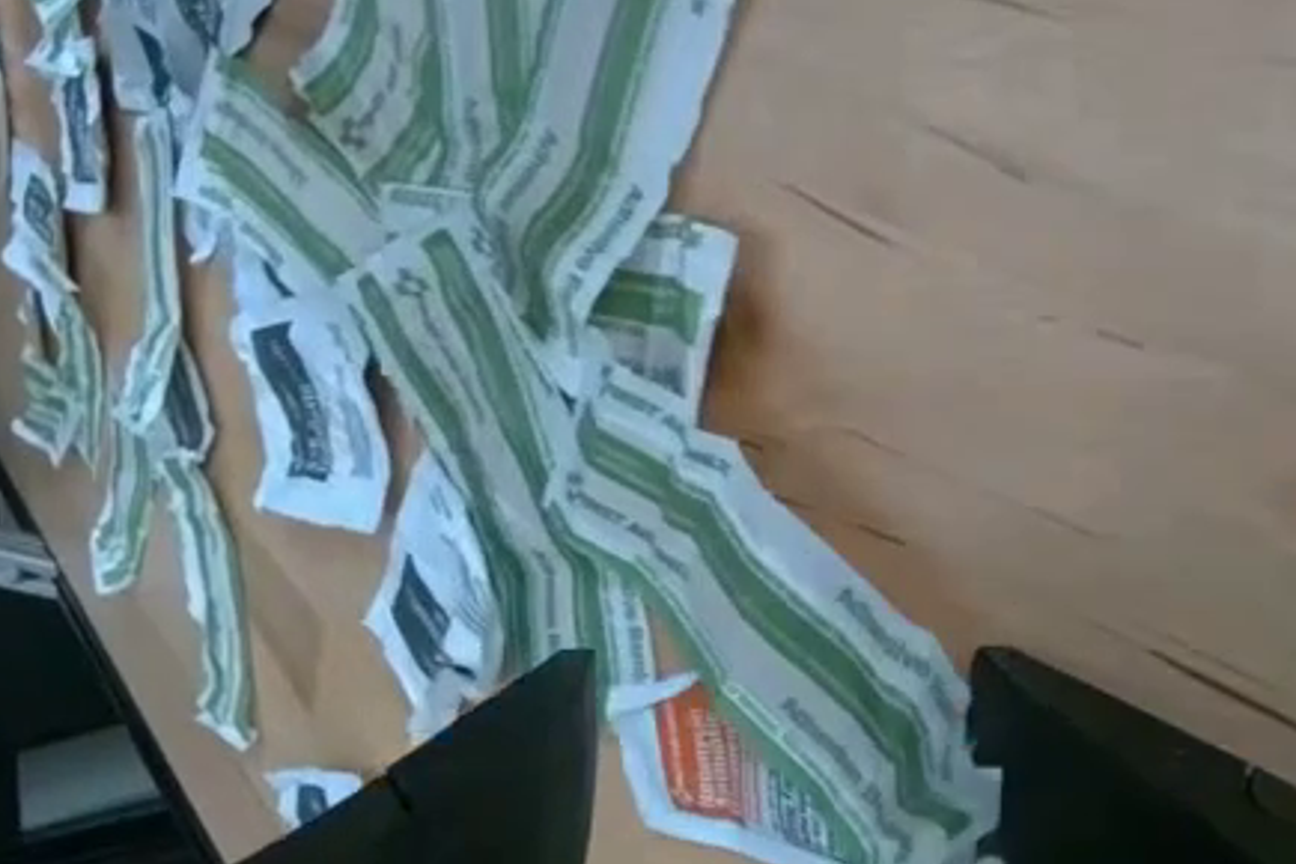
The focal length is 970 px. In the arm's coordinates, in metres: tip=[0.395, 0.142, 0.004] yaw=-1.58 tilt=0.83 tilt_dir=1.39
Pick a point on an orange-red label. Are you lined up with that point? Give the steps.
Orange-red label: at (716, 764)
Spot straight below the gripper: (857, 659)
Gap right in the picture ≈ -0.024 m
Gap up in the picture ≈ -0.023 m
Picture right, in the arm's axes = (cos(yaw), sin(yaw)) = (cos(-1.58), sin(-1.58)) = (-0.009, -1.000)
Picture up, in the arm's axes = (-sin(yaw), cos(yaw)) = (1.000, -0.009)
Move = gap right * picture right + gap up * picture up = -0.024 * (-0.009, -1.000) + (-0.023) * (1.000, -0.009) = (-0.023, 0.024) m
New position = tip + move = (0.395, 0.142) + (-0.023, 0.024) = (0.372, 0.166) m
Length of the move = sqrt((-0.023)^2 + 0.024^2) = 0.033 m
Lined up (within 0.02 m)? 0.033 >= 0.02, so no
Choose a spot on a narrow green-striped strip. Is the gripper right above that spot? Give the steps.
Narrow green-striped strip: at (737, 591)
Spot straight below the gripper: (857, 659)
Gap right in the picture ≈ -0.019 m
Gap up in the picture ≈ 0.004 m
Picture right, in the arm's axes = (cos(yaw), sin(yaw)) = (cos(-1.58), sin(-1.58)) = (-0.009, -1.000)
Picture up, in the arm's axes = (-sin(yaw), cos(yaw)) = (1.000, -0.009)
Move = gap right * picture right + gap up * picture up = -0.019 * (-0.009, -1.000) + 0.004 * (1.000, -0.009) = (0.004, 0.019) m
New position = tip + move = (0.395, 0.142) + (0.004, 0.019) = (0.399, 0.161) m
Length of the move = sqrt(0.004^2 + 0.019^2) = 0.019 m
Lined up (within 0.02 m)? 0.019 < 0.02, so yes
